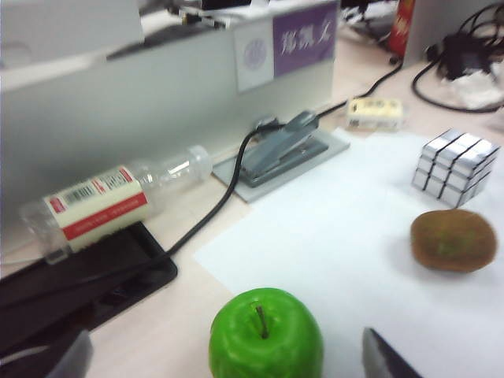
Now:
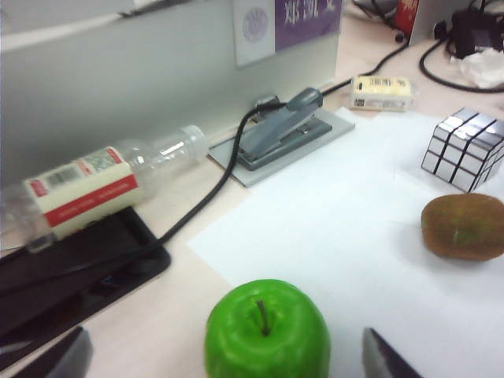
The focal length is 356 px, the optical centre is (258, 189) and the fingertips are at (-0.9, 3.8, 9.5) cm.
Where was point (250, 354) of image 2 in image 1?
[251, 354]
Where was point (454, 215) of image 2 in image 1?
[439, 229]
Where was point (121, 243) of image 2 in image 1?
[132, 255]
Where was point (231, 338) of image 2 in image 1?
[233, 340]
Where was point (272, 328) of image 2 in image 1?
[270, 331]
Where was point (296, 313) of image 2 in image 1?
[292, 318]
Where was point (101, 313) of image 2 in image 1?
[114, 319]
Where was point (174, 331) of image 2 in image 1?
[181, 336]
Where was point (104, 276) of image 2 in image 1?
[114, 286]
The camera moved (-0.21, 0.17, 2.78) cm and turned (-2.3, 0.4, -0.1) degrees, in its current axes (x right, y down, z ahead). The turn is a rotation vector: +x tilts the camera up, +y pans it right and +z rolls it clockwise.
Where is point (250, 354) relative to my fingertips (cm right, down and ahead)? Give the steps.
Same point in image 1: (251, 354)
Lens distortion: small
Without the rotation = (251, 354) rotated by (2.3, -0.4, 0.1) degrees = (248, 337)
Parallax in y = 337 - 354 = -17 px
Pixels from centre = 337 - 189 = 148 px
Depth = (focal length * move down - pixels from centre * move ahead) / parallax = (356 * 0.17 - 148 * 2.78) / (-17) = (60.52 - 411.44) / (-17) = -350.92 / (-17) = 20.6 cm
Right of the camera = (x - centre x) * depth / focal length = (250 - 258) * 20.6 / 356 = -0.5 cm
Down from the camera = (y - centre y) * depth / focal length = (354 - 189) * 20.6 / 356 = 9.5 cm
From the fingertips = (right, down, depth) - fingertips = (-0.5, 9.5, 20.6) - (-0.9, 3.8, 9.5) = (0.4, 5.7, 11.1) cm
Between the fingers? no
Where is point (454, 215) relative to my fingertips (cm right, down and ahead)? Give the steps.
Same point in image 1: (439, 229)
Lens distortion: small
Without the rotation = (439, 229) rotated by (2.3, -0.4, 0.1) degrees = (435, 215)
Parallax in x = 435 - 454 = -19 px
Pixels from centre = 435 - 258 = 177 px
Depth = (focal length * move right - pixels from centre * move ahead) / parallax = (356 * (-0.21) - 177 * 2.78) / (-19) = (-74.76 - 492.06) / (-19) = -566.82 / (-19) = 29.8 cm
Right of the camera ~ 16.2 cm
Down from the camera ~ 2.1 cm
From the fingertips = (right, down, depth) - fingertips = (16.2, 2.1, 29.8) - (-0.9, 3.8, 9.5) = (17.1, -1.7, 20.3) cm
Between the fingers? no
